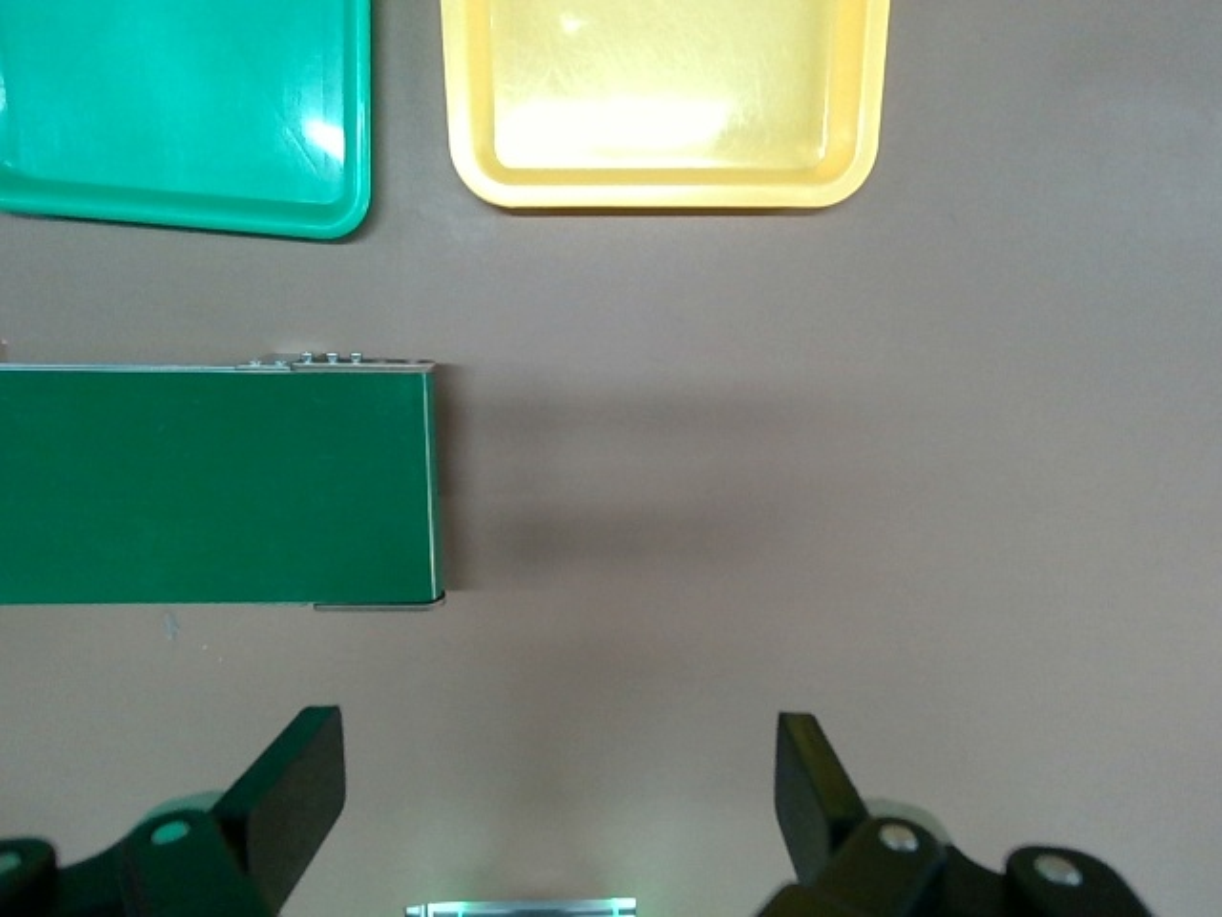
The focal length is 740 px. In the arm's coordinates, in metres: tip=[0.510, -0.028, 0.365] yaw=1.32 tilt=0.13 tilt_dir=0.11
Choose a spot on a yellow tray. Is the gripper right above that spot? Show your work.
Yellow tray: pixel (587, 104)
Spot straight below the gripper: (571, 426)
Offset right in the picture ≈ 0.014 m
Offset up in the picture ≈ 0.209 m
Picture right, in the arm's axes = (cos(yaw), sin(yaw)) = (cos(1.32), sin(1.32)) = (0.248, 0.969)
Picture up, in the arm's axes = (-sin(yaw), cos(yaw)) = (-0.969, 0.248)
Move = offset right × picture right + offset up × picture up = 0.014 × (0.248, 0.969) + 0.209 × (-0.969, 0.248) = (-0.199, 0.065) m
New position = tip + move = (0.510, -0.028) + (-0.199, 0.065) = (0.311, 0.037) m
Length of the move = √((-0.199)² + 0.065²) = 0.209 m
Lined up (within 0.02 m)? 0.209 ≥ 0.02, so no
